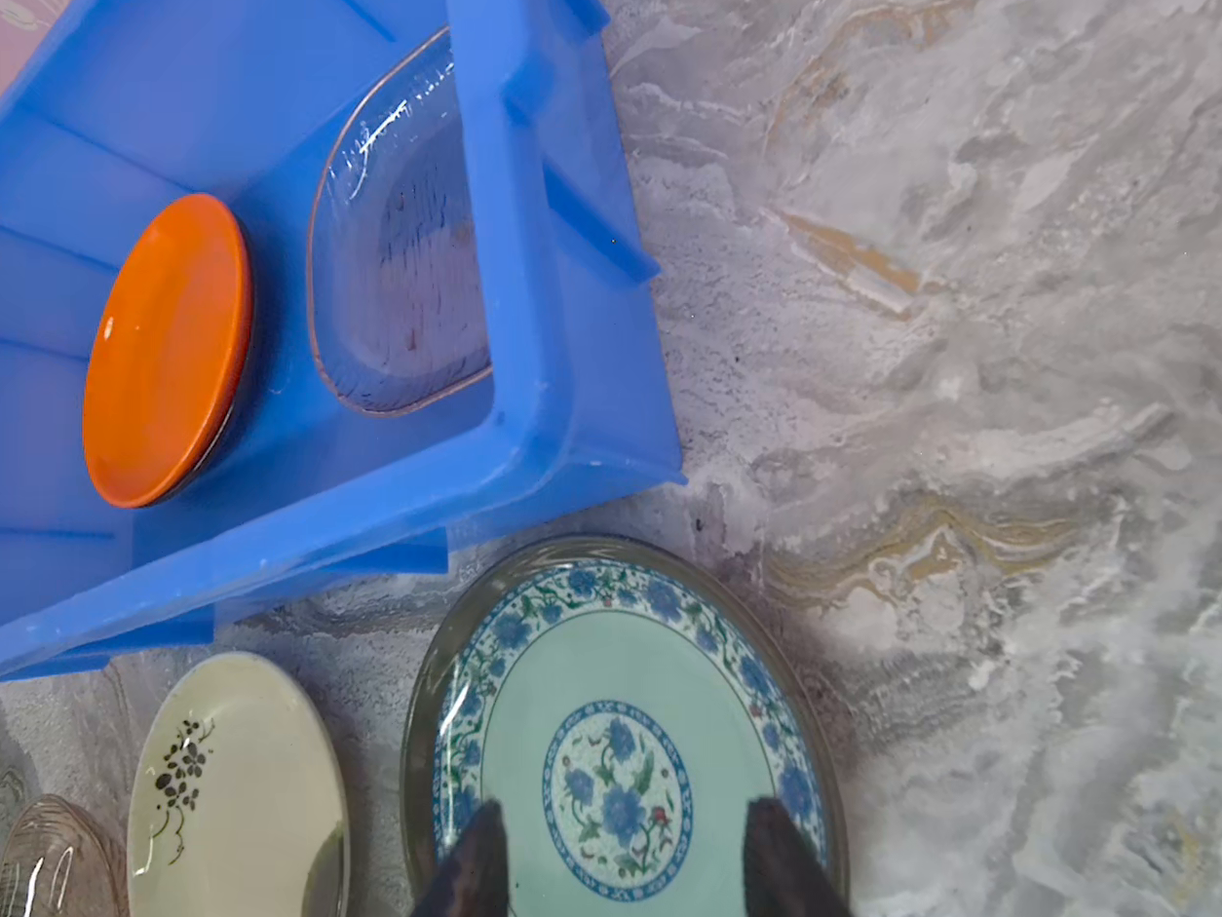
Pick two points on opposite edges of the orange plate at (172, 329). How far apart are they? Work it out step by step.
Physical size ≈ 14.7 cm
Edge pixels: (126, 507), (212, 197)
Size in the image = sqrt((212 - 126)^2 + (507 - 197)^2) = 322 px
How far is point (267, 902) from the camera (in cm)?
27.7
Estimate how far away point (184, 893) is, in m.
0.302
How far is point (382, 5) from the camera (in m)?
0.277
